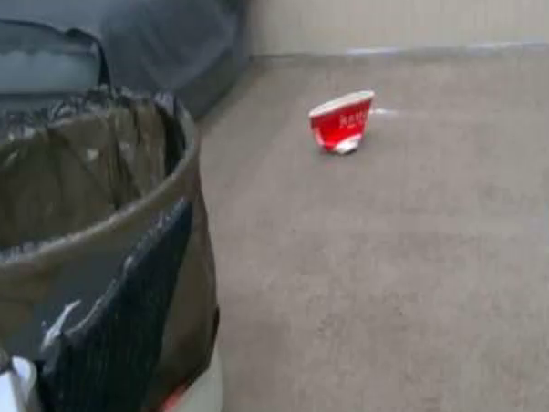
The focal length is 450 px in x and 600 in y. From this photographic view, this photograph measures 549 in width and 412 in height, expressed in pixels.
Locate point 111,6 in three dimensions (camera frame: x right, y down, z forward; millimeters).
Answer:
(-297, -275, 866)

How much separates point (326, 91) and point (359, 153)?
33.8 centimetres

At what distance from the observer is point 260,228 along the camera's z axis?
78.1 cm

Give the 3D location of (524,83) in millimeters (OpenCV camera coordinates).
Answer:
(648, -239, 1094)

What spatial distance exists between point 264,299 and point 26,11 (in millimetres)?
632

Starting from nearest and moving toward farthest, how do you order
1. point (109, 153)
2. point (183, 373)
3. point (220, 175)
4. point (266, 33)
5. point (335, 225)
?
1. point (183, 373)
2. point (109, 153)
3. point (335, 225)
4. point (220, 175)
5. point (266, 33)

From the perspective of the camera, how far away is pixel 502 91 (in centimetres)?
107.5

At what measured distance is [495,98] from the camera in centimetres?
104.4

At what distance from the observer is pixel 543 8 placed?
125.2 cm

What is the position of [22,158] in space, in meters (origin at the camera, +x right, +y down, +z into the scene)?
(-0.252, -0.036, 0.481)

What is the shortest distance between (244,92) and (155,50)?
39.1cm

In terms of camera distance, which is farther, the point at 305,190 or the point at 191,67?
the point at 191,67

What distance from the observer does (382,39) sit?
142.2 cm

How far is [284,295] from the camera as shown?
637 mm

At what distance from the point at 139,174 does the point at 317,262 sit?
285 millimetres

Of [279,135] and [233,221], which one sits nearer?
[233,221]

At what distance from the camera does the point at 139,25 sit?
91.3 centimetres

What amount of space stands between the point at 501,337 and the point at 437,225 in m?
0.213

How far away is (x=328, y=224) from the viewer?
0.758 meters

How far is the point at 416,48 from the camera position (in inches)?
55.07

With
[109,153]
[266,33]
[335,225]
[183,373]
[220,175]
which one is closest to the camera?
[183,373]

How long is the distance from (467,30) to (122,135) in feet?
3.872
